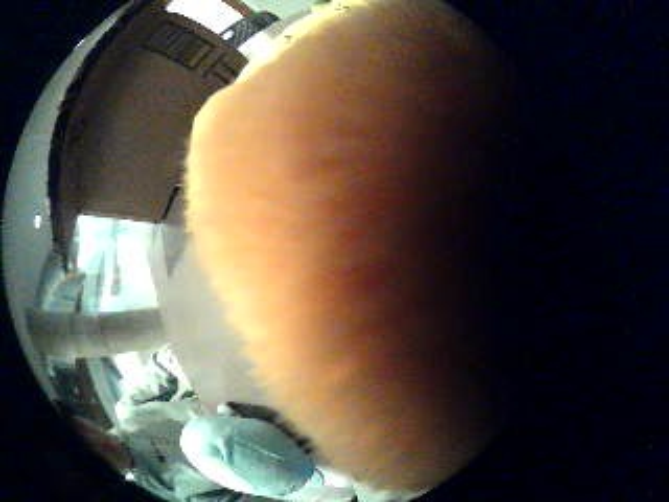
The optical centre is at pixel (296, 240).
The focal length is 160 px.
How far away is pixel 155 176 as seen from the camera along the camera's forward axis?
0.177 meters

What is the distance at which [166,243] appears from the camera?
0.770ft

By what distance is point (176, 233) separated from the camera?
211mm

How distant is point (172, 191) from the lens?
0.708 ft

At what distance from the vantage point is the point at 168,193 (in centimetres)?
21.1

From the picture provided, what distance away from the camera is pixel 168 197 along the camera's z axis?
216 mm
